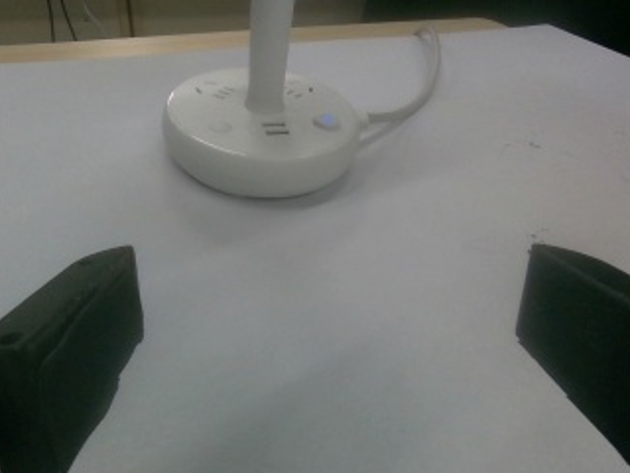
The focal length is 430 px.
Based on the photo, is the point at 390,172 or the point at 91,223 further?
the point at 390,172

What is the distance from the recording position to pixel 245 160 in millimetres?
214

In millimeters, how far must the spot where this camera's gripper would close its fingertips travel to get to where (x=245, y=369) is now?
69

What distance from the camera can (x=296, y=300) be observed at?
0.186 m

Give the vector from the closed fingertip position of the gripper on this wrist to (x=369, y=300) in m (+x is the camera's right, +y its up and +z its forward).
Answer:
(0.021, -0.022, 0.081)

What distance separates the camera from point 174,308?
0.171m

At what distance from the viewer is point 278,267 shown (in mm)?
199

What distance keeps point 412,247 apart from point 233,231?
93mm

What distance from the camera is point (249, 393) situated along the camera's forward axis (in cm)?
15.2

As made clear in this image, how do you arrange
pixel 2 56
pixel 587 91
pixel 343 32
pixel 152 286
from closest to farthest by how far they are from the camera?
pixel 152 286
pixel 2 56
pixel 587 91
pixel 343 32

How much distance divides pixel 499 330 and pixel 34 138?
0.884 feet

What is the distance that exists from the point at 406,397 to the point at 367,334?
1.15 inches

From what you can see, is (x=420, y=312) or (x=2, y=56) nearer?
(x=420, y=312)

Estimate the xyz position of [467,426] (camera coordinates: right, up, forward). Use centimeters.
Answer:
(5.5, -6.9, 15.8)

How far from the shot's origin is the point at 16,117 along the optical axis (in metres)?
0.252

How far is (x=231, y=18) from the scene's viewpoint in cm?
145.6

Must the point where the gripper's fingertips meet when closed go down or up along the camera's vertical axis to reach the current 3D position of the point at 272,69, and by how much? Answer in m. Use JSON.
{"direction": "up", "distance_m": 0.097}

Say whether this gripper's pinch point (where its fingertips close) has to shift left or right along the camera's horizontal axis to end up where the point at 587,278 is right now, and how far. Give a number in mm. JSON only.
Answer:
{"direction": "right", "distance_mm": 40}

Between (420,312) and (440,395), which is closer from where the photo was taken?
(440,395)

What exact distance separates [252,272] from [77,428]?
13.2cm

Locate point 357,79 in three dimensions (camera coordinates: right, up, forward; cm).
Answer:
(3.6, 13.6, 37.2)

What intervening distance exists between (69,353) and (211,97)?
21.8 centimetres

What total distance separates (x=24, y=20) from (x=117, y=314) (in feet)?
4.647

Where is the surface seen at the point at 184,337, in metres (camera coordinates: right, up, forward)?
(-0.051, -0.039, 0.162)

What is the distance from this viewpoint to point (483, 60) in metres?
0.465

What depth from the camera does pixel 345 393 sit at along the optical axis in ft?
0.522

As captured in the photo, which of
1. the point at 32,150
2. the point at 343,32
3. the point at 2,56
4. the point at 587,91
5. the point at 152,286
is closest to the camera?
the point at 152,286
